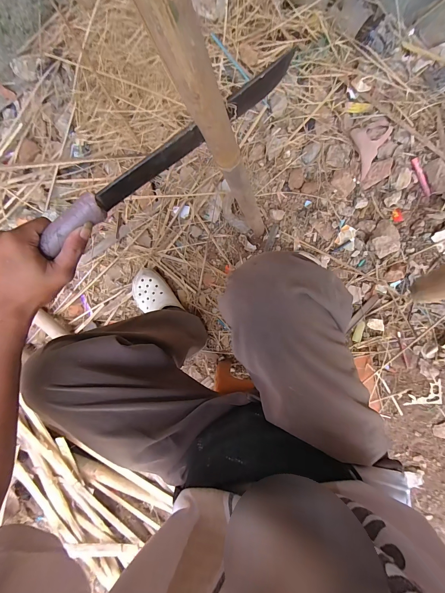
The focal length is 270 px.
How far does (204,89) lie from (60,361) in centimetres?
37.8

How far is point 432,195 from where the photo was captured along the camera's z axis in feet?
2.31

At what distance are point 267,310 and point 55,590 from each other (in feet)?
1.05

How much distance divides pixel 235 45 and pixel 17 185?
77.6 cm

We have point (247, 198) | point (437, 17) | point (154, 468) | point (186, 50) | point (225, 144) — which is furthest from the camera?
point (437, 17)

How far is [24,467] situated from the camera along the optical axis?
77.5 cm

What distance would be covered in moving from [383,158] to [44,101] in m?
1.03

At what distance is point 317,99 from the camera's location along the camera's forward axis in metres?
0.72

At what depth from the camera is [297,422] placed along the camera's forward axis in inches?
13.27

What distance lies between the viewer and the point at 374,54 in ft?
2.21

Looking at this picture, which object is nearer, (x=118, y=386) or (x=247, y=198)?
(x=118, y=386)

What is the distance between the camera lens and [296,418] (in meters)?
0.33

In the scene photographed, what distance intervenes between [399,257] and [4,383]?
0.83m

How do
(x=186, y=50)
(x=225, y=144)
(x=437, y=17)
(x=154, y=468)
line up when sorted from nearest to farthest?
(x=186, y=50) < (x=225, y=144) < (x=154, y=468) < (x=437, y=17)

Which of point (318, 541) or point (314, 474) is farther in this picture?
point (314, 474)

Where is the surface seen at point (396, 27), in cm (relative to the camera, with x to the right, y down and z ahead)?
(42.6, -66.1, 66.0)

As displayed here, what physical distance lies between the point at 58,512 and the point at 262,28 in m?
1.46

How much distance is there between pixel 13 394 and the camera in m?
0.30

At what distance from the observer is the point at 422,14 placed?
0.65 meters

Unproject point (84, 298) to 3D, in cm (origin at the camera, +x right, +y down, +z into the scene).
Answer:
(-42.8, 0.6, 83.2)

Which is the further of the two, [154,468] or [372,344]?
[372,344]

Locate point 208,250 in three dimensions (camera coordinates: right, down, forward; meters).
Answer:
(-0.042, -0.137, 0.801)

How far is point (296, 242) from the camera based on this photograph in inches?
29.35
